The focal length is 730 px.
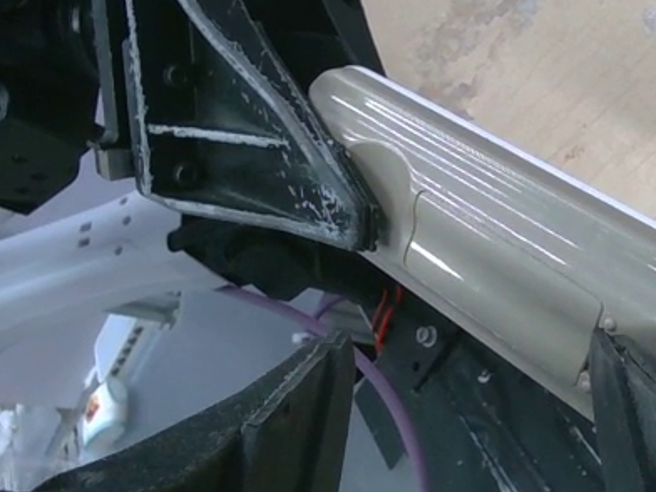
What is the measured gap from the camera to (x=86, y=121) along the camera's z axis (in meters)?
0.333

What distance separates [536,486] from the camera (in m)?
0.367

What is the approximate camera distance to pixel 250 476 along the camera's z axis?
0.085 meters

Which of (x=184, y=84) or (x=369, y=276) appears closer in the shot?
(x=184, y=84)

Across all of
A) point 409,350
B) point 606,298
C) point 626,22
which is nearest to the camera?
point 606,298

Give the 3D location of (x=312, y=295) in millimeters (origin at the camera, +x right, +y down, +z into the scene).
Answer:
(-10, 39, 601)

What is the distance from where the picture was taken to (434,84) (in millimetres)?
533

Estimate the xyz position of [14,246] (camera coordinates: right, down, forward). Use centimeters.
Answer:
(-18.5, -0.1, 48.6)

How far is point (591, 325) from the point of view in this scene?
146 millimetres

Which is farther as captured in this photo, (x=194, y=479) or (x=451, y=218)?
(x=451, y=218)

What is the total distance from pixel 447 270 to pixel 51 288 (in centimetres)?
35.1

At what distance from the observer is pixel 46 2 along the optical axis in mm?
286

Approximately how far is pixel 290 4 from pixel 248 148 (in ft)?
0.180

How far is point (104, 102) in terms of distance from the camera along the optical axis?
24.1 cm

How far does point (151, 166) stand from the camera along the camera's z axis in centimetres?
22.8

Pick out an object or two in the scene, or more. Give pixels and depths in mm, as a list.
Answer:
- remote [527,233]: 157 mm

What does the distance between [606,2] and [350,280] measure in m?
0.236

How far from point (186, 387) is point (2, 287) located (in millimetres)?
297
